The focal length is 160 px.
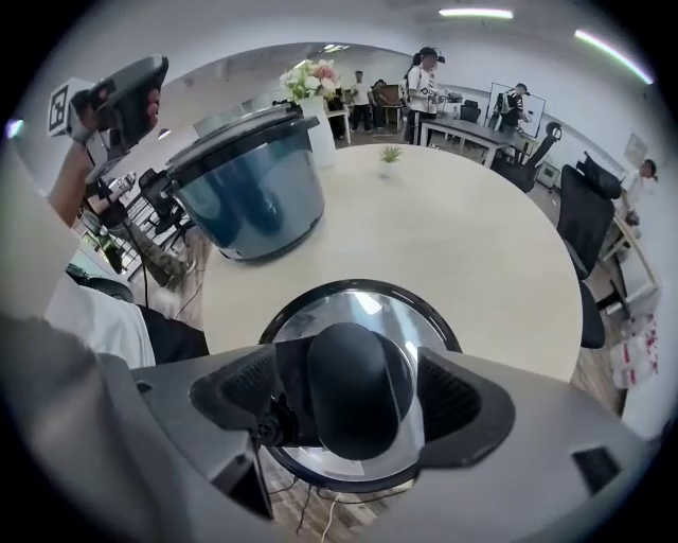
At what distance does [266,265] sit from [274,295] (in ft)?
0.23

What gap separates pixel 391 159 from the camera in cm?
37.0

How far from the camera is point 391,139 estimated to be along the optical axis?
10.407 ft

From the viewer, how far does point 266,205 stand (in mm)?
201

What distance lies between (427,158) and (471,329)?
626 millimetres

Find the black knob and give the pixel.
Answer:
(355,361)

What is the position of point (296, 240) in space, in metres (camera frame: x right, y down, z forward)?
(-0.079, -0.052, 0.267)

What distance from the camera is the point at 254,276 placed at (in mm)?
262

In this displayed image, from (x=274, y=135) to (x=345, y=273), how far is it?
20.6 cm

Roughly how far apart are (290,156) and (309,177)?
56 mm

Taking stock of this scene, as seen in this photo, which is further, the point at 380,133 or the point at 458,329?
the point at 380,133

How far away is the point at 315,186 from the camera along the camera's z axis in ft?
0.85

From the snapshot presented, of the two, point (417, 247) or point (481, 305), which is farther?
point (417, 247)

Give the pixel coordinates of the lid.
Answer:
(364, 309)

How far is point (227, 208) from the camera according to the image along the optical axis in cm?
17.8

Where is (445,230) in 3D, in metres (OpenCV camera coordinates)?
(0.194, -0.074, 0.264)

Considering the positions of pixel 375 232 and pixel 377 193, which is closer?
pixel 375 232

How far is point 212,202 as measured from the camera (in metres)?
0.17

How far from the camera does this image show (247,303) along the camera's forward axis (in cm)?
23.1
